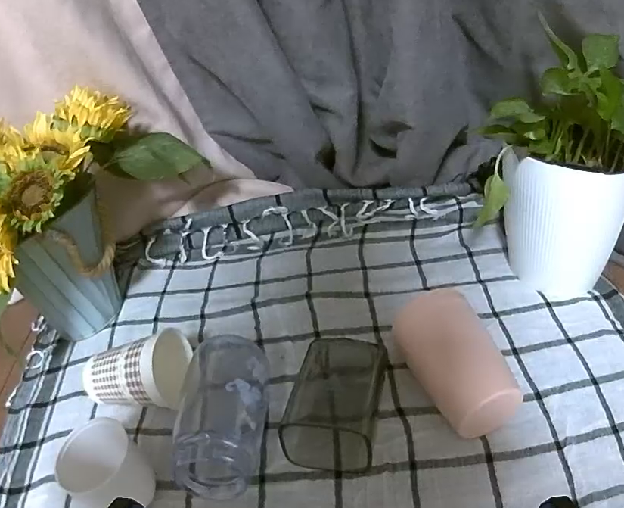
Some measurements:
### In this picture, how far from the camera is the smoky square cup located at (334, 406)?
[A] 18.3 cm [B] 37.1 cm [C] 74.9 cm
[B]

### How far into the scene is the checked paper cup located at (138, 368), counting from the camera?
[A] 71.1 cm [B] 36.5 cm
[B]

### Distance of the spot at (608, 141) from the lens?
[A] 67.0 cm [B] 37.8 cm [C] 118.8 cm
[B]

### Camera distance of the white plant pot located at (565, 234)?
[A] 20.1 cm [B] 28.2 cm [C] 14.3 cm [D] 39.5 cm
[D]

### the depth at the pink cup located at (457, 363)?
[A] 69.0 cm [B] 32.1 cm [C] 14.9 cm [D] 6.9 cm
[B]

